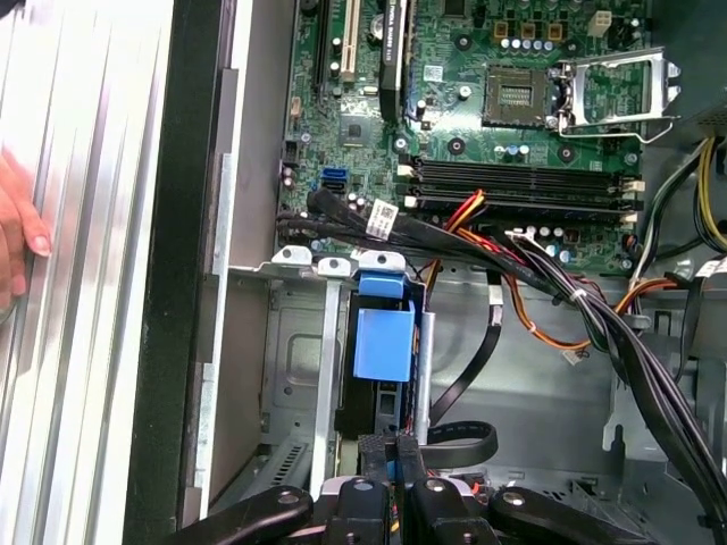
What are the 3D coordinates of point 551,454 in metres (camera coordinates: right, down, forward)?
(0.134, 0.125, 0.316)

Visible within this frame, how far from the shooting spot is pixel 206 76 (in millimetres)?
160

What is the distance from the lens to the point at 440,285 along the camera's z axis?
0.321 meters

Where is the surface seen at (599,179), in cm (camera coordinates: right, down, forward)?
(15.8, -6.5, 29.8)

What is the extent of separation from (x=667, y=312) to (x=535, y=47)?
0.194m

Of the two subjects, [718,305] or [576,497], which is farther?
[576,497]

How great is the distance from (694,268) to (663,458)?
0.132 metres

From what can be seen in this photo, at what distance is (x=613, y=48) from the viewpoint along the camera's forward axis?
0.306 meters

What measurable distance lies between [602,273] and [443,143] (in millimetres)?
140

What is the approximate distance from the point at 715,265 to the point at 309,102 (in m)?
0.263

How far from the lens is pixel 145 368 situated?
0.509ft

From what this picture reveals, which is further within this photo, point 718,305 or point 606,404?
point 606,404

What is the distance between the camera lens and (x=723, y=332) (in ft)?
0.713

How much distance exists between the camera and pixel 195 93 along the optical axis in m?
0.159

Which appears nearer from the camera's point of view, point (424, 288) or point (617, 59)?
point (424, 288)

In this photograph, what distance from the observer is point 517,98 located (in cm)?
30.9

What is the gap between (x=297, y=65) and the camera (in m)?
0.320

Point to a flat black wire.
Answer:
(468, 436)
